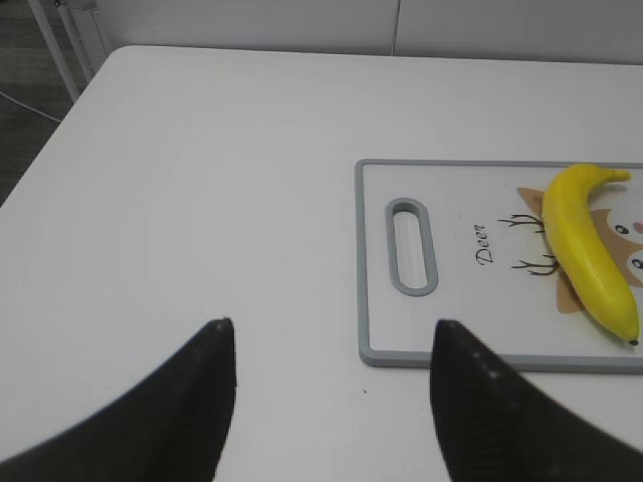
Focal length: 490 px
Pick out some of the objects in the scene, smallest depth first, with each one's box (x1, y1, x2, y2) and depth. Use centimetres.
- yellow banana: [542, 164, 640, 344]; 40.9 cm
- white tray: [356, 160, 643, 373]; 42.2 cm

